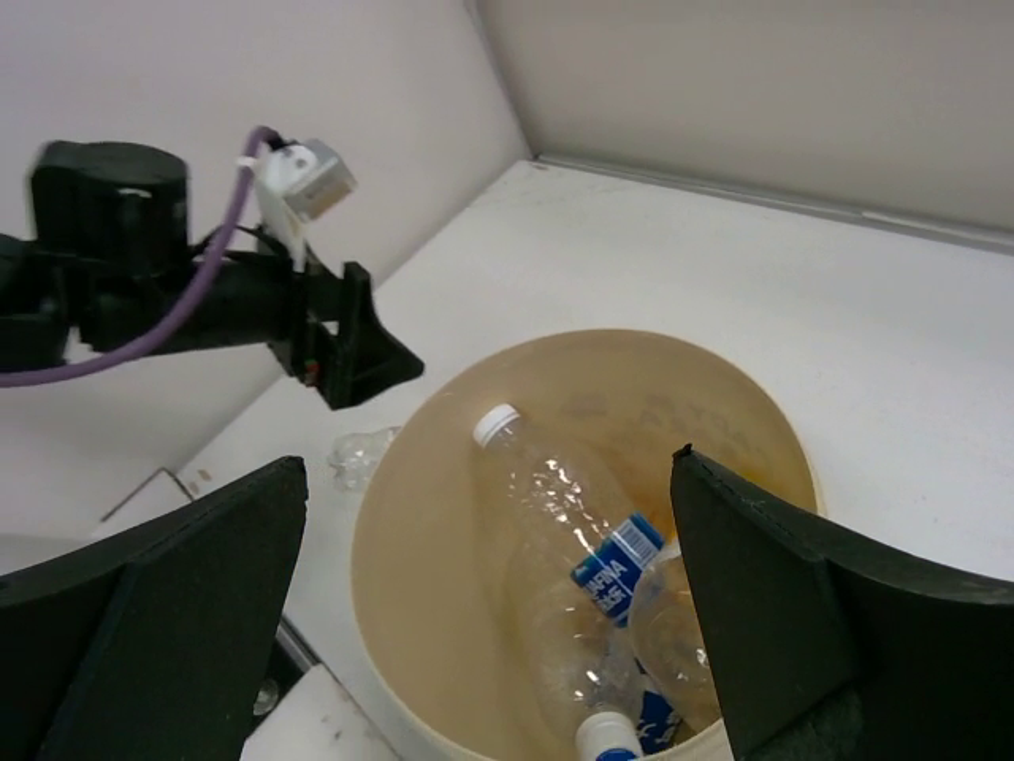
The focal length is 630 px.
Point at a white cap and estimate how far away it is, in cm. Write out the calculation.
Location: (607, 730)
Edge pixels: (575, 737), (635, 733)
Apparent size = √((635 − 575)² + (737 − 733)²) = 60 px
Physical size ≈ 2.9 cm
Distance from the camera = focal length × physical size ÷ apparent size = 630 × 2.9 ÷ 60 = 30.4 cm
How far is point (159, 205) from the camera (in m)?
0.318
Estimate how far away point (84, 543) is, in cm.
77.1
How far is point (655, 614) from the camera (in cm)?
33.0
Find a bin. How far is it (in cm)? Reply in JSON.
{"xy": [639, 395], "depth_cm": 40.2}
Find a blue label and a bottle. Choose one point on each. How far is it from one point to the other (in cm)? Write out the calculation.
Blue label: pixel (607, 574), depth ≈ 34.7 cm
Bottle: pixel (558, 492), depth ≈ 37.5 cm
Difference in the image plane ≈ 4.8 cm
Depth difference = 37.5 − 34.7 = 2.8 cm
Straight-line distance = √(difference in the image plane² + depth difference²) = √(4.8² + 2.8²) = 5.6 cm
